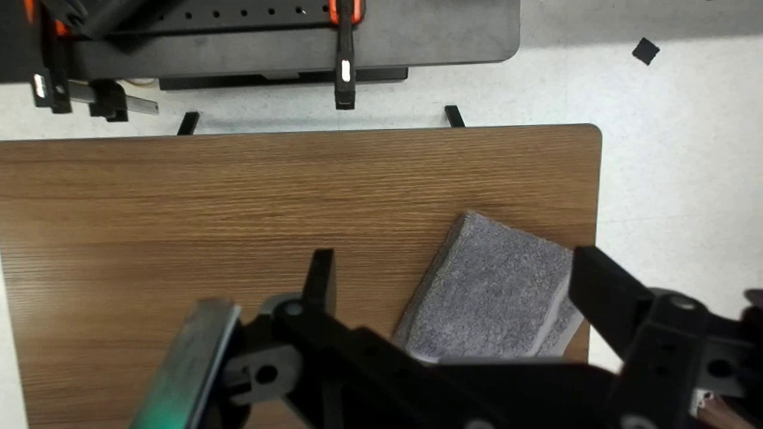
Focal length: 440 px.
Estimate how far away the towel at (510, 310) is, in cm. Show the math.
Real span ≈ 18.5 cm
Edges: (424, 276), (573, 335)
Span in the image = sqrt((573 - 424)^2 + (335 - 276)^2) = 160 px
Depth = focal length * real span / span in the image = 440 * 18.5 / 160 = 50.9 cm
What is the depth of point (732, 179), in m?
1.246
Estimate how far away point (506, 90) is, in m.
1.178
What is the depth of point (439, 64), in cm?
46.4
